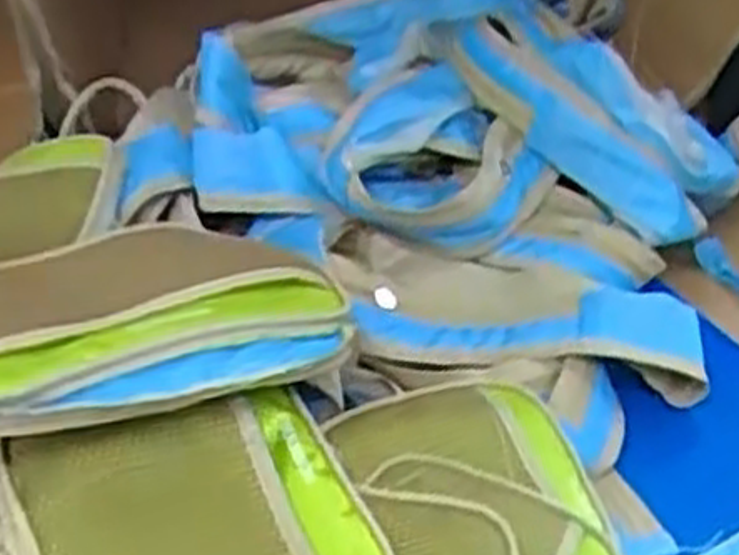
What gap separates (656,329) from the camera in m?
0.676

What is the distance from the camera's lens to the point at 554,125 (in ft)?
2.531

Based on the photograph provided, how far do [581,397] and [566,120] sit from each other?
0.211m

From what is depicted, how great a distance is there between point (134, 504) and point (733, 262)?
0.507 meters

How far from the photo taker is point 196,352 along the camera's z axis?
52.5 centimetres

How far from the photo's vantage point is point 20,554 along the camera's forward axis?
471 mm

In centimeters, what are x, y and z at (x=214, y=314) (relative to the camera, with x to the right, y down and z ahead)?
(-7.0, 1.7, 54.4)

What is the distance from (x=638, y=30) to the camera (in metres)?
1.073

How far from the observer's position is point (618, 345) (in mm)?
647

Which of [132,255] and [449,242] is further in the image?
[449,242]

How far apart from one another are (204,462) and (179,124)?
32.5 cm

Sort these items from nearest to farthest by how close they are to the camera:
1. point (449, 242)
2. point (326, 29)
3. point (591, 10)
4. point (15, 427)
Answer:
point (15, 427) → point (449, 242) → point (326, 29) → point (591, 10)

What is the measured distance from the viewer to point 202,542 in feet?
1.606

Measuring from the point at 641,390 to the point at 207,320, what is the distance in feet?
0.885

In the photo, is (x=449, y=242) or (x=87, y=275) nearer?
(x=87, y=275)

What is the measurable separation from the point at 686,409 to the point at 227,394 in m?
0.295

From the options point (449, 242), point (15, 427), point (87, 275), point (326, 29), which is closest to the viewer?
point (15, 427)

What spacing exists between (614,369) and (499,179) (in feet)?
0.473

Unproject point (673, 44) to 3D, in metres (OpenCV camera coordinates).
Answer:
(0.281, -0.216, 1.069)

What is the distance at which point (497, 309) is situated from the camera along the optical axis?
0.702 m

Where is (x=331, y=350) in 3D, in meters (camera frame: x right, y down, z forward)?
(-0.018, 0.035, 0.556)

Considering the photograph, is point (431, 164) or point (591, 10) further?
point (591, 10)

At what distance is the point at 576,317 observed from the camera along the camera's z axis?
657mm
